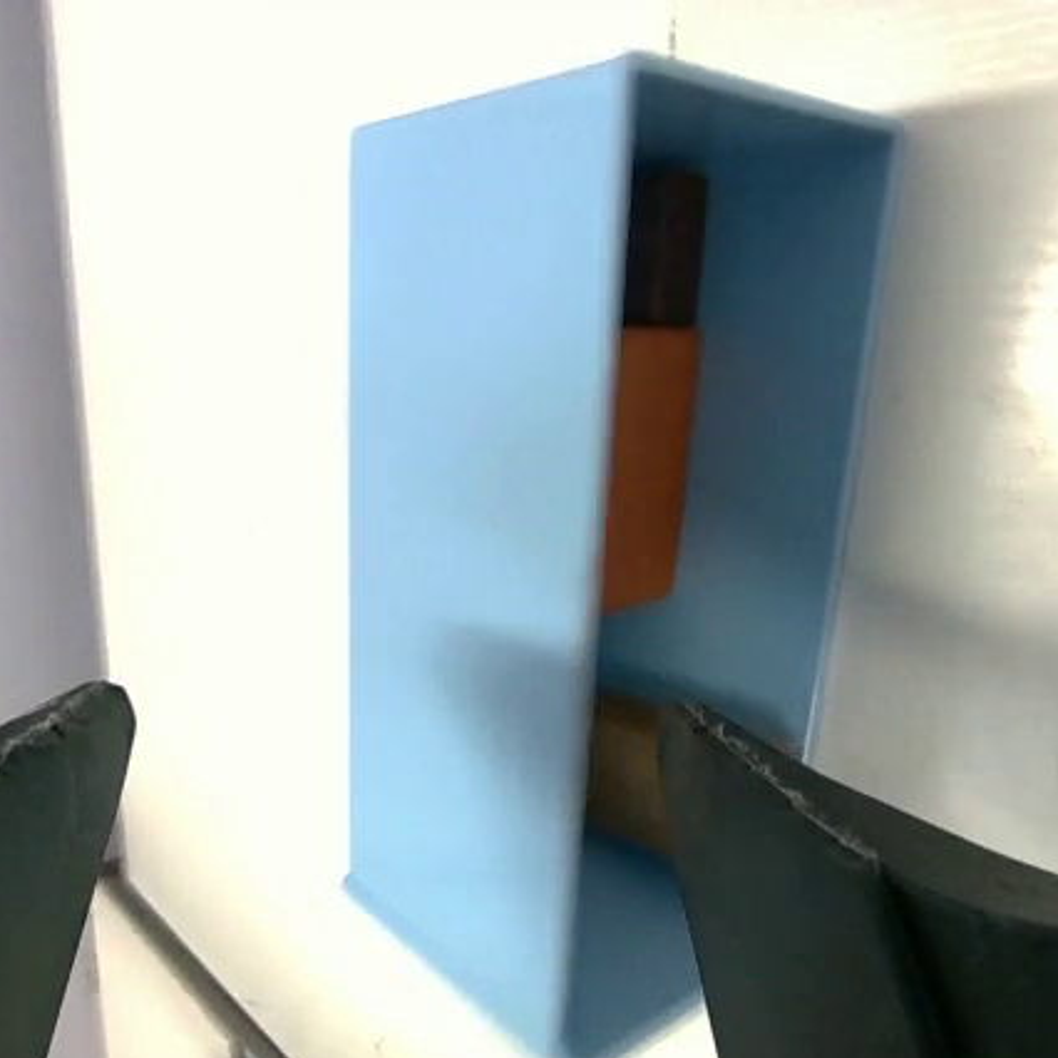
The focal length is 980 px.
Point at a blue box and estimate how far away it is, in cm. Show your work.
Pixel: (490, 197)
Edge pixels: (503, 1024), (639, 55)
Size in the image = √((639 − 503)² + (1024 − 55)²) = 978 px
Actual size ≈ 16.9 cm
Depth = focal length × actual size ÷ size in the image = 980 × 16.9 ÷ 978 = 16.9 cm
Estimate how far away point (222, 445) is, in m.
0.399
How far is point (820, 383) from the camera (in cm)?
19.4
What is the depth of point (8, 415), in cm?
53.3
